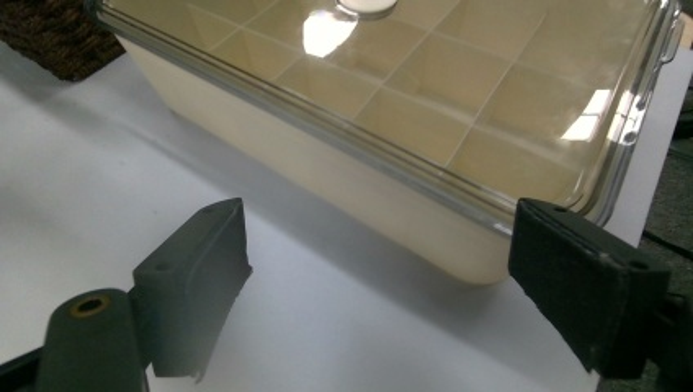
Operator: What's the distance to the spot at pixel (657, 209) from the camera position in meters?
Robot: 0.954
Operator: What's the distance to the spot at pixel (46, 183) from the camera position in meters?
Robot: 0.241
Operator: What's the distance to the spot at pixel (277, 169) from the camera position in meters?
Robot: 0.227
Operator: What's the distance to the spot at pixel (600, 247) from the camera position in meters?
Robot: 0.069
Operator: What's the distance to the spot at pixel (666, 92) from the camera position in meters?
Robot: 0.259
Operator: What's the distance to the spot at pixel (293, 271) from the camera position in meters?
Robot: 0.200
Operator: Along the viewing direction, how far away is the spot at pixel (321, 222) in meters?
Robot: 0.215
